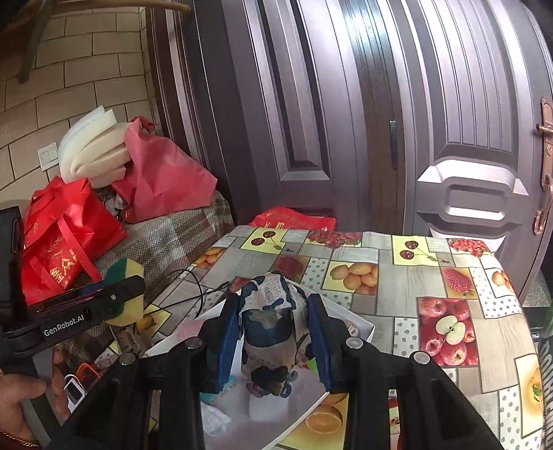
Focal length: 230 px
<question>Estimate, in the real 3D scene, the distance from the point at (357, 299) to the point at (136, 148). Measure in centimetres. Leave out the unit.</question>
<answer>67.7</answer>
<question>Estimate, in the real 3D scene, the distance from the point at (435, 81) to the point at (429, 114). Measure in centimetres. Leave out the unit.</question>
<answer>13.0</answer>
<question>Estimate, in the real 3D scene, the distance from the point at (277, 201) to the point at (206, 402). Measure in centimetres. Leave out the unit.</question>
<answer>85.9</answer>
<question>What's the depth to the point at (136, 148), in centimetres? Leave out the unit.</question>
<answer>53.4</answer>
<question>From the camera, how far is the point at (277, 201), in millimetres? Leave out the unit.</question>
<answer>1018</answer>
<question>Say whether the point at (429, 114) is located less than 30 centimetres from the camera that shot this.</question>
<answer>no</answer>
